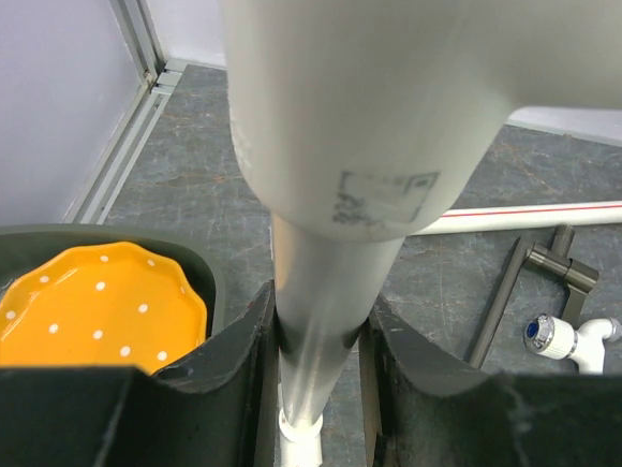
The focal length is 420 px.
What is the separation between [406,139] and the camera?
0.051 m

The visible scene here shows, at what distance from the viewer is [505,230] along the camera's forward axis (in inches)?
18.11

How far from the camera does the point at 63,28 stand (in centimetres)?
45.3

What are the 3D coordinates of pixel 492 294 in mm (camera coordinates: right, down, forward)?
(188, 63, 424)

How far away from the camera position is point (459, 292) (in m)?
0.425

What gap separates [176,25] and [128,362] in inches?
17.08

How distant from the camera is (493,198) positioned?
1.590ft

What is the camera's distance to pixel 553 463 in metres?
0.029

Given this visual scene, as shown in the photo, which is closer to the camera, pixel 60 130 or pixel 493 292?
pixel 493 292

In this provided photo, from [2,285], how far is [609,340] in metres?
0.581

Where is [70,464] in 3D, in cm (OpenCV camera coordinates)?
(-1.7, 1.6, 3.0)

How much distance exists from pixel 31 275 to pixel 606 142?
0.673 meters

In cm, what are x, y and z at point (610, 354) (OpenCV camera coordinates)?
(29.6, 12.0, 39.6)

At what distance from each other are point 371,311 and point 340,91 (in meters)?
0.079

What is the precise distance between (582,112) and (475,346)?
14.15 inches

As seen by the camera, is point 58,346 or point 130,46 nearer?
point 58,346

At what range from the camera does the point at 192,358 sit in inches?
3.34

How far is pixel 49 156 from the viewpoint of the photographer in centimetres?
47.2

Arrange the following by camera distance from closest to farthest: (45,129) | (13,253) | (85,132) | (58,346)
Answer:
(58,346), (13,253), (45,129), (85,132)

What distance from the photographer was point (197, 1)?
0.525 meters

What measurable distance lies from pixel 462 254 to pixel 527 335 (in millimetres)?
102

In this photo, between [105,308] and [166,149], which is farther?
[166,149]

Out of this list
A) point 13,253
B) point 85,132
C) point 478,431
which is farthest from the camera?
point 85,132
